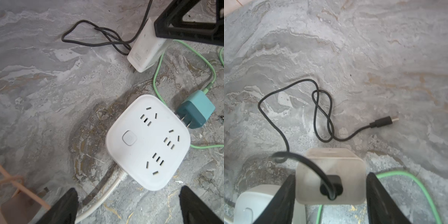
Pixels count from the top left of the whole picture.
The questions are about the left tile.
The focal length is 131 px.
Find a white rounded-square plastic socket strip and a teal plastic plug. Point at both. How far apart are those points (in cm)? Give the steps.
White rounded-square plastic socket strip: pixel (147, 143), depth ≈ 16.6 cm
Teal plastic plug: pixel (196, 111), depth ≈ 19.6 cm
Difference in the image plane ≈ 8.8 cm
Depth difference = 19.6 − 16.6 = 3.0 cm
Distance = √(difference in the image plane² + depth difference²) = √(8.8² + 3.0²) = 9.3 cm
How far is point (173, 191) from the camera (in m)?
0.19
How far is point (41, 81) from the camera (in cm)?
18.2
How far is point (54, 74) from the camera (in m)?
0.19
